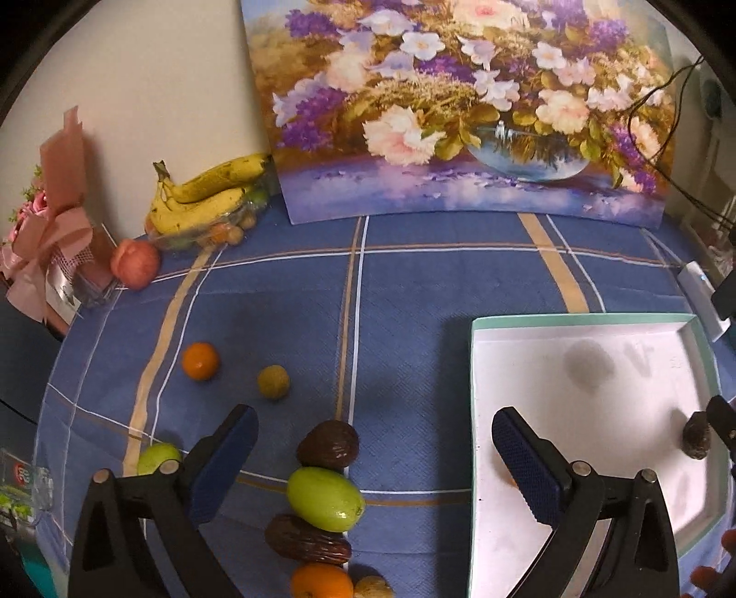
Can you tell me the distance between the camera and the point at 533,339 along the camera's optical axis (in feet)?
0.665

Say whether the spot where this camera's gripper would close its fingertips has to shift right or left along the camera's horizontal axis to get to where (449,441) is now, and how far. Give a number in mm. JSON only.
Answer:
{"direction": "right", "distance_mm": 54}

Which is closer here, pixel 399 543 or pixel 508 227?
pixel 399 543

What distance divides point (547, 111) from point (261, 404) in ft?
1.386

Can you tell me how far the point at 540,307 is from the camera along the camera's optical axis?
21.9 centimetres

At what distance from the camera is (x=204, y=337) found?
0.256 meters

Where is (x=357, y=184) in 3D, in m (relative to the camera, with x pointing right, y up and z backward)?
(-0.017, 0.162, -0.301)

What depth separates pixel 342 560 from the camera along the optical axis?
13.0cm

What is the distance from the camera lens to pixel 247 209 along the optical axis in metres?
0.319

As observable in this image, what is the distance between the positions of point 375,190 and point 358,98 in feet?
0.375

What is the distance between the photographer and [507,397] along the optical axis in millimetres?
184

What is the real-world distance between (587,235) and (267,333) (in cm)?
39.0

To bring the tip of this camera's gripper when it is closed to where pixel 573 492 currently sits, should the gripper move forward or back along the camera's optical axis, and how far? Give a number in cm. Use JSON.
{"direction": "back", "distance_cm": 7.7}

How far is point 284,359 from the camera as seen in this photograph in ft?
0.758

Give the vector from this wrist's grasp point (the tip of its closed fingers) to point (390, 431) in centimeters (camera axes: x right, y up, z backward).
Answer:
(1.3, -4.1, -5.8)

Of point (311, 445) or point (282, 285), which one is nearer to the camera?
point (311, 445)

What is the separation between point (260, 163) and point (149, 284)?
252mm

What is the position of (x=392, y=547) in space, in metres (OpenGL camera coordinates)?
(0.013, -0.147, -0.142)

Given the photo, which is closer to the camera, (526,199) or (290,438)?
(290,438)

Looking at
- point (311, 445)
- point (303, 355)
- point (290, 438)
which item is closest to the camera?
point (311, 445)

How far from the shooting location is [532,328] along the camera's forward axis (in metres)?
0.194

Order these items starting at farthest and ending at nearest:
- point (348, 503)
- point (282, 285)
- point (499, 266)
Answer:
point (282, 285) → point (499, 266) → point (348, 503)

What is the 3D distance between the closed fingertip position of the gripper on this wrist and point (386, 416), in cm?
7.3

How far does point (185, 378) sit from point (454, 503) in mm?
260

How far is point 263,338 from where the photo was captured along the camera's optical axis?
245mm

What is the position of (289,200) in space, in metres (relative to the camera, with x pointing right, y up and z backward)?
(-0.103, 0.153, -0.317)

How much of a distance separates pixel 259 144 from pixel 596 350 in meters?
0.479
